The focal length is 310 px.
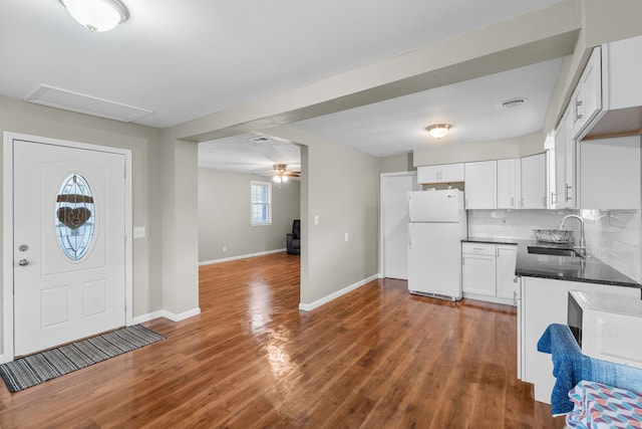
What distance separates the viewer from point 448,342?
3.16m

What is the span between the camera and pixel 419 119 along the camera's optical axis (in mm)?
3477

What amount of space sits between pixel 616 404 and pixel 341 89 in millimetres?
2182

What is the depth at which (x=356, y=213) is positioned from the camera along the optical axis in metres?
5.28

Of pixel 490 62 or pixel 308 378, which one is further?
pixel 308 378

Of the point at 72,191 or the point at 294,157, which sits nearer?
the point at 72,191

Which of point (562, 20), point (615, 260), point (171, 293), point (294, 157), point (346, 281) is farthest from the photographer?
point (294, 157)

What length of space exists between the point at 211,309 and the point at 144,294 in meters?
0.84

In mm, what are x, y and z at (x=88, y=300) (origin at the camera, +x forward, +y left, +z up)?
(3309, 2487, -924)

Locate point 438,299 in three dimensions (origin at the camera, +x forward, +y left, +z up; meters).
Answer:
(4.62, -1.76, -1.28)

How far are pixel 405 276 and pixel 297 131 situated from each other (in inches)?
134

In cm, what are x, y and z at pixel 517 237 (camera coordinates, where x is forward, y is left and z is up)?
(473, -301, -35)

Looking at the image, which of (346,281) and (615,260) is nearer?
(615,260)

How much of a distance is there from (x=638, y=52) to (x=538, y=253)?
7.87ft

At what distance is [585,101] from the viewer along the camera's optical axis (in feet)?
5.17

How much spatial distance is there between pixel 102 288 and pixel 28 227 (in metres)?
0.93

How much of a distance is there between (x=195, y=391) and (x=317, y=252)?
2.31 meters

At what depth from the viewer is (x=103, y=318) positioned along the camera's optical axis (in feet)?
11.2

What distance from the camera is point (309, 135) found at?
417 cm

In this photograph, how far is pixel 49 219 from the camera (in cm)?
303

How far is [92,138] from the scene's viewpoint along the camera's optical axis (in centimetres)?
331

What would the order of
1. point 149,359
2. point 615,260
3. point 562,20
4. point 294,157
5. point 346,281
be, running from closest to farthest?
1. point 562,20
2. point 615,260
3. point 149,359
4. point 346,281
5. point 294,157

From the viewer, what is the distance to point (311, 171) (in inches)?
165
